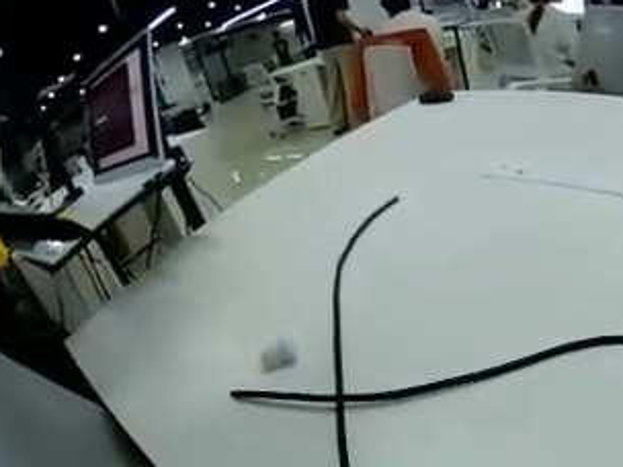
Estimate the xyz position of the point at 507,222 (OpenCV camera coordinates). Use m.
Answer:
(0.231, -0.021, 0.482)

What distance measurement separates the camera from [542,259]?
1.307 feet

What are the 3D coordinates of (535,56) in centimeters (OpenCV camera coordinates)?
(117.3, -108.4, 208.0)

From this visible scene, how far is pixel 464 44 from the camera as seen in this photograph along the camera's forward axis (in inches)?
137.62

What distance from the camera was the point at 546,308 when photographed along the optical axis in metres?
0.336

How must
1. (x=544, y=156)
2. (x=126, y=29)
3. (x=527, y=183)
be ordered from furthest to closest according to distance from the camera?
1. (x=126, y=29)
2. (x=544, y=156)
3. (x=527, y=183)

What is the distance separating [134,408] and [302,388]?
0.685ft

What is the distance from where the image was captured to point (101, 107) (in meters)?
0.810

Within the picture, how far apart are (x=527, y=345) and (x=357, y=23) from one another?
346.5cm

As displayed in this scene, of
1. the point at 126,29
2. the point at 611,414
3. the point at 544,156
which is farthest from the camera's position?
the point at 126,29

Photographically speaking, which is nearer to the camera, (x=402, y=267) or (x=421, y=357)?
(x=421, y=357)

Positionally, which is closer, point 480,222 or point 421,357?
point 421,357

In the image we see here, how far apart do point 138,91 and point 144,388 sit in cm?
49.7

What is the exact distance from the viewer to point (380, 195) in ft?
2.176

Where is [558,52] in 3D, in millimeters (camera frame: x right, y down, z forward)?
(1292, -1124, 2025)

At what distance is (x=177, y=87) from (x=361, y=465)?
5605mm

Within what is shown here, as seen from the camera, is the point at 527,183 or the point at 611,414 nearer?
the point at 611,414

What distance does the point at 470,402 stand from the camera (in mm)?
281

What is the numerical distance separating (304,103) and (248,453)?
4.168 meters

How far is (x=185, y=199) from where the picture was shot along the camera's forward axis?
86.3cm

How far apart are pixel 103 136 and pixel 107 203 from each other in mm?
233

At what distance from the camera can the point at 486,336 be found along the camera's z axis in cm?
33.3

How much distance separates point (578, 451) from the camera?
21.0 cm
